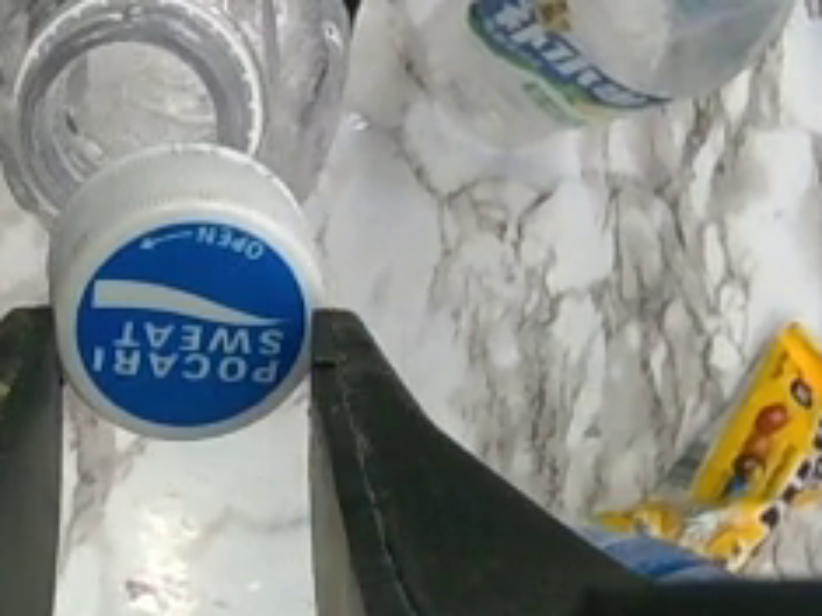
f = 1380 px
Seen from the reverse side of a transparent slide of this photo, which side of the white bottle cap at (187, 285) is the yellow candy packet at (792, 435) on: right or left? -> Left
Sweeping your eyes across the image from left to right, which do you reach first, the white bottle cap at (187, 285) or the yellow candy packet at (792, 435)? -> The white bottle cap
